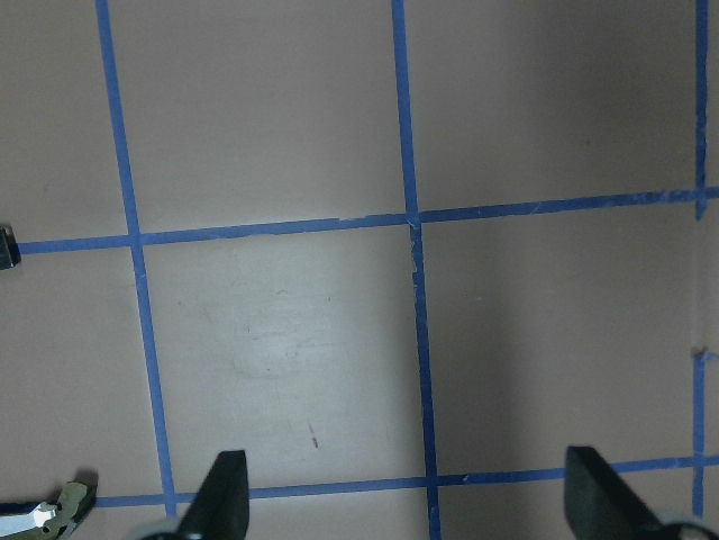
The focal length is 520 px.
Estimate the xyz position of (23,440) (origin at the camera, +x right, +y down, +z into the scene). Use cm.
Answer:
(-30.8, 15.3, 47.1)

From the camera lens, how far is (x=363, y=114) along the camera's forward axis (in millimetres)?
430

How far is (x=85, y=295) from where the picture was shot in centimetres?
45.2

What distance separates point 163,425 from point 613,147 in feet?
1.502

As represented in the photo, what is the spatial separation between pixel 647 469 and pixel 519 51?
15.08 inches

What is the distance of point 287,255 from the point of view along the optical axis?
0.447 metres

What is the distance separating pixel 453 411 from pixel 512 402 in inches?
2.10

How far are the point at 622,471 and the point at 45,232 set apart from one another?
55.1cm

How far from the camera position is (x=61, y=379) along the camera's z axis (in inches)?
18.22

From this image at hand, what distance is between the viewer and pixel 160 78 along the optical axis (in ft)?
1.402

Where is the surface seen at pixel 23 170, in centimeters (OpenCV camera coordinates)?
(-28.6, -8.6, 43.8)

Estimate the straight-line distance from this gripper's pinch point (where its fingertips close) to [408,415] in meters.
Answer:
0.314

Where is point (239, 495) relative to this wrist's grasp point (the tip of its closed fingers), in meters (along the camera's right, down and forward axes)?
(-0.045, 0.001, -0.024)

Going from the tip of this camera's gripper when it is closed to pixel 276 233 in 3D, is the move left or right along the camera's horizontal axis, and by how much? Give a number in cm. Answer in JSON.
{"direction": "left", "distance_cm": 8.5}

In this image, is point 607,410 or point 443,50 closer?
point 443,50

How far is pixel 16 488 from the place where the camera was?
1.567ft

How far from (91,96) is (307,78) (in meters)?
0.179

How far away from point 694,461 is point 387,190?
14.50 inches

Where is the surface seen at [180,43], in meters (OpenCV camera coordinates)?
(-0.148, -0.186, 0.424)

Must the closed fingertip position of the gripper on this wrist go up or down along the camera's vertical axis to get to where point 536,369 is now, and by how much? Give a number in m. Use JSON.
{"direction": "down", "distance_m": 0.028}

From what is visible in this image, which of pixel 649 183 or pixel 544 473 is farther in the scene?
pixel 544 473

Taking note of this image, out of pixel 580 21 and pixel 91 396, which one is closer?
pixel 580 21

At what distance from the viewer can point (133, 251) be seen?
0.447 m

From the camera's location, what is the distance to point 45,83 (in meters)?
0.428

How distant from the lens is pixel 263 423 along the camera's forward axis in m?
0.467
